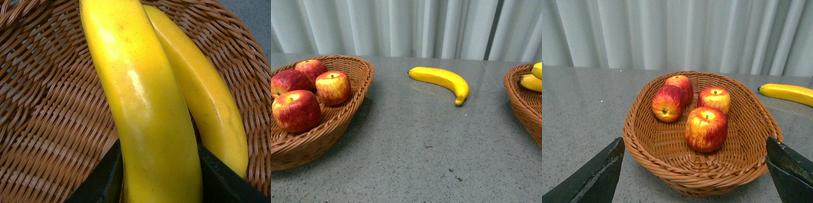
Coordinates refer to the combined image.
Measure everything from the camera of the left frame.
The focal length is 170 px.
**Question:** How do pixel (214, 137) and pixel (173, 174) compare, which is closer to the camera?
**Answer:** Going with pixel (173, 174).

**Question:** Give the depth of the banana at (140, 106) relative to the camera.
**Answer:** It's 7.0 cm away.

**Question:** How far into the scene is pixel (111, 14), counting from the camera?
**Answer:** I'd estimate 7.4 cm.

**Question:** At what distance from the camera does pixel (191, 145) appear?
**Answer:** Approximately 7.4 cm.

**Question:** I'm trying to figure out if pixel (138, 143) or pixel (68, 44) is closer to the camera. Which?
**Answer:** Pixel (138, 143).

